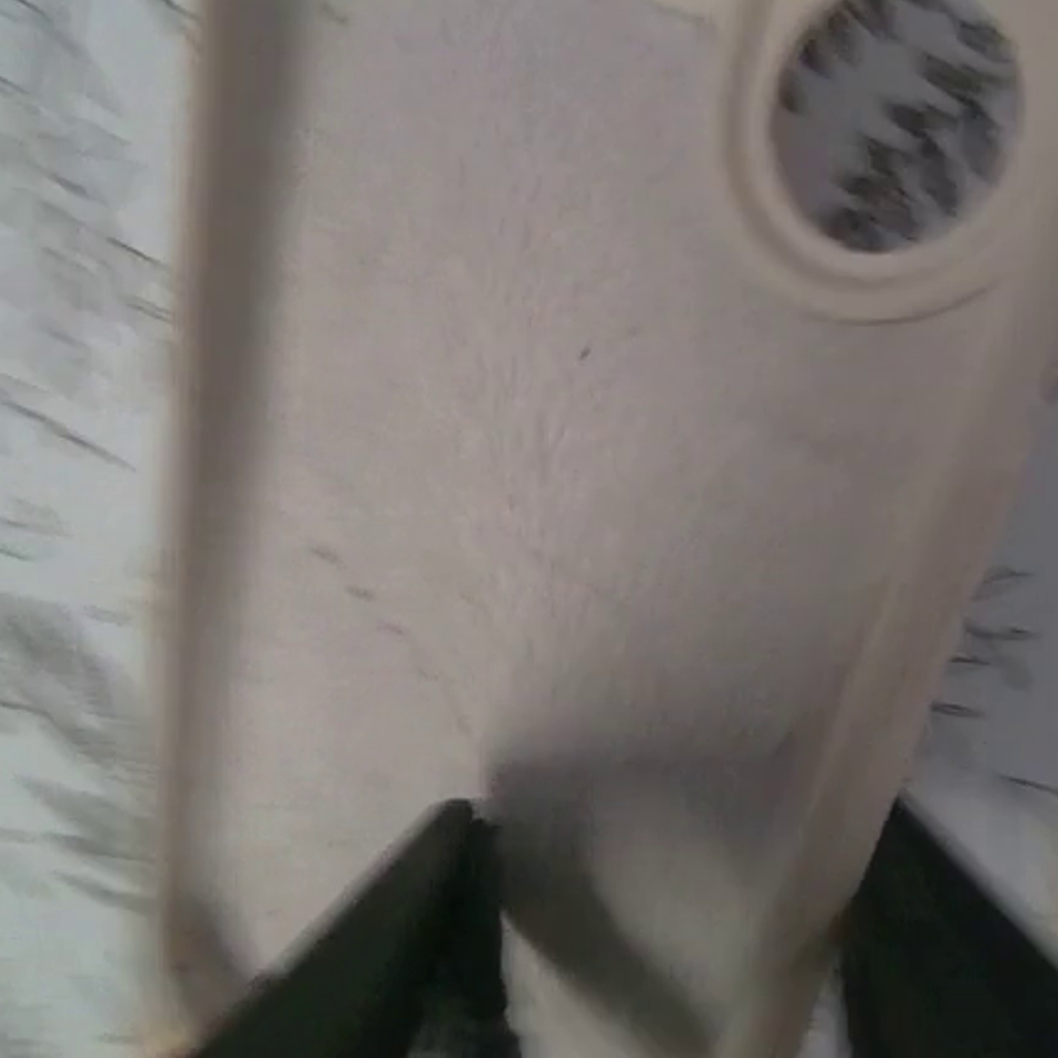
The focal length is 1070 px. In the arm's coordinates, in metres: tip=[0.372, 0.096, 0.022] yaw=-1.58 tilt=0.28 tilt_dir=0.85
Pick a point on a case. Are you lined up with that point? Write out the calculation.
Case: pixel (592, 367)
Going straight down, the gripper lands at: (694, 802)
Gap right in the image ≈ -0.009 m
Gap up in the image ≈ 0.042 m
Image right, in the arm's axes = (cos(yaw), sin(yaw)) = (cos(-1.58), sin(-1.58)) = (-0.009, -1.000)
Image up, in the arm's axes = (-sin(yaw), cos(yaw)) = (1.000, -0.009)
Move = gap right * image right + gap up * image up = -0.009 * (-0.009, -1.000) + 0.042 * (1.000, -0.009) = (0.042, 0.009) m
Goal = tip + move = (0.372, 0.096) + (0.042, 0.009) = (0.414, 0.105) m
Distance to move = sqrt(0.042^2 + 0.009^2) = 0.043 m
Lined up (within 0.02 m)? 0.043 >= 0.02, so no
